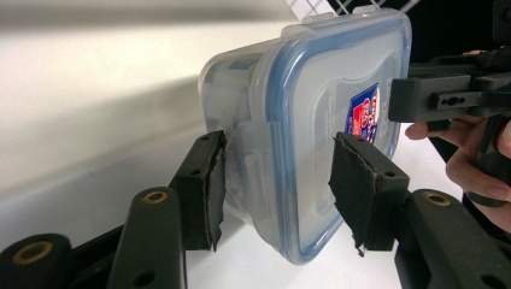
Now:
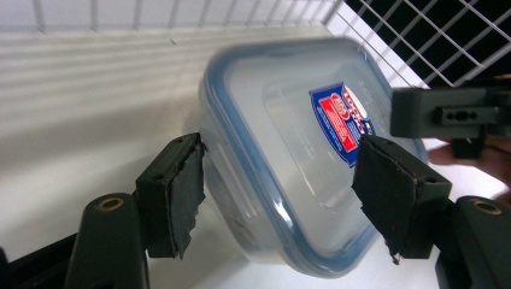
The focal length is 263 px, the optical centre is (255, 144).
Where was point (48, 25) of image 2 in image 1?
out of view
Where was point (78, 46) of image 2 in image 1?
out of view
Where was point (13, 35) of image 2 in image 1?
out of view
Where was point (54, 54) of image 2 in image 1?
out of view
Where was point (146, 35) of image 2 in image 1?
out of view
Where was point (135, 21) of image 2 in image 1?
out of view
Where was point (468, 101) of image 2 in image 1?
moved
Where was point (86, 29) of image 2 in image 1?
out of view
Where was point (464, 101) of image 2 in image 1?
moved
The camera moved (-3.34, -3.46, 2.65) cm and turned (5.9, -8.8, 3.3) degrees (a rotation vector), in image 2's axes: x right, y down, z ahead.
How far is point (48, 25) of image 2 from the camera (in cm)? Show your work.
In image 1: out of view, so can't triangulate
Estimated depth ≈ 14.7 cm
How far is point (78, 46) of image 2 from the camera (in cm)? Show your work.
In image 1: out of view, so can't triangulate
Estimated depth ≈ 15.1 cm
